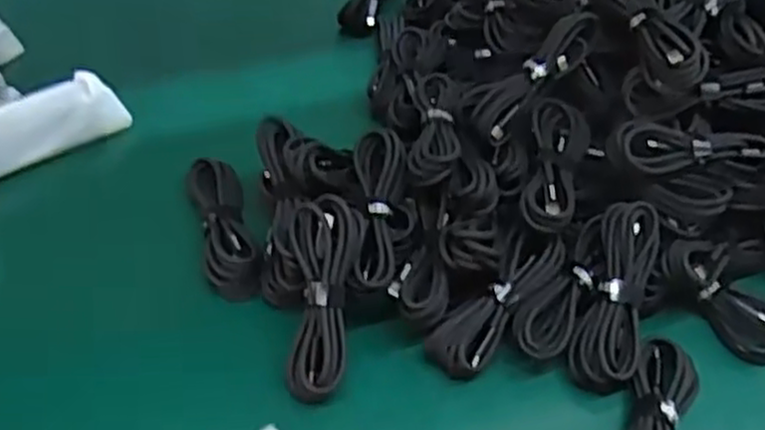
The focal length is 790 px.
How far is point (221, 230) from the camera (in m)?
0.496
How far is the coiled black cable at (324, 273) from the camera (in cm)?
44.0
